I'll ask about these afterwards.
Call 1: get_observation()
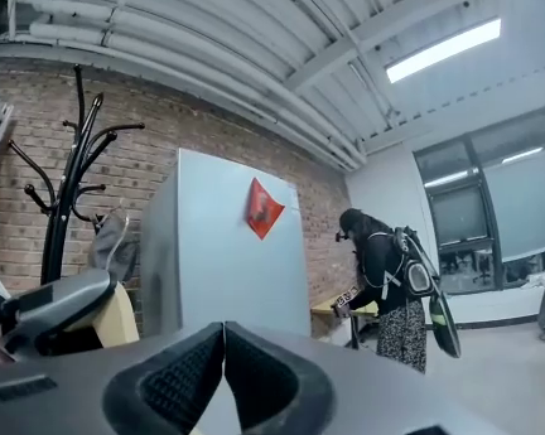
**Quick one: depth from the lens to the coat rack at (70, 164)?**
About 0.30 m from the camera.

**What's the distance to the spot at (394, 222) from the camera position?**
Close to 2.71 m.

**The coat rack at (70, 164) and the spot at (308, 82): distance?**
That's roughly 1.88 m.

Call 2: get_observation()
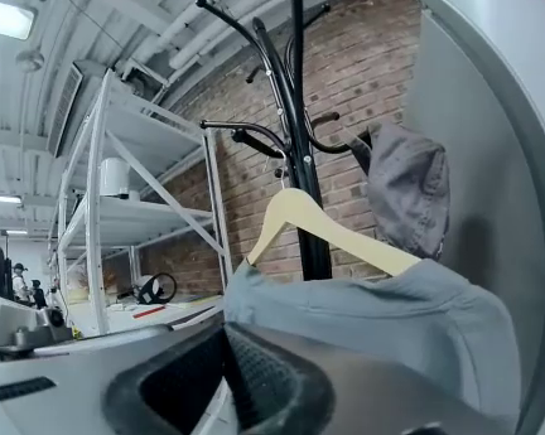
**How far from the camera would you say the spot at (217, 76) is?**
Looks like 1.15 m.

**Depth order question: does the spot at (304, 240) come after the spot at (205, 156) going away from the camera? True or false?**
false

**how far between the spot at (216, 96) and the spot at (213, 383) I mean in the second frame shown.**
roughly 1.44 m

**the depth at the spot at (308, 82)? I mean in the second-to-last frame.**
Looks like 1.59 m.

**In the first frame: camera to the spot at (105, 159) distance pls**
0.75 m or so.

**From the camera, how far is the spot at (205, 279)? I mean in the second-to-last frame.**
0.42 m, roughly.

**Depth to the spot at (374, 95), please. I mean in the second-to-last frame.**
Somewhere near 2.00 m.

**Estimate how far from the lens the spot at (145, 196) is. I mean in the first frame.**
The camera is 0.89 m from the spot at (145, 196).

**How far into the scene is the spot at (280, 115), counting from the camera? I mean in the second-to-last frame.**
Around 1.69 m.

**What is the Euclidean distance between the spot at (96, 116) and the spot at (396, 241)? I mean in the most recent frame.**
Around 0.87 m, point to point.

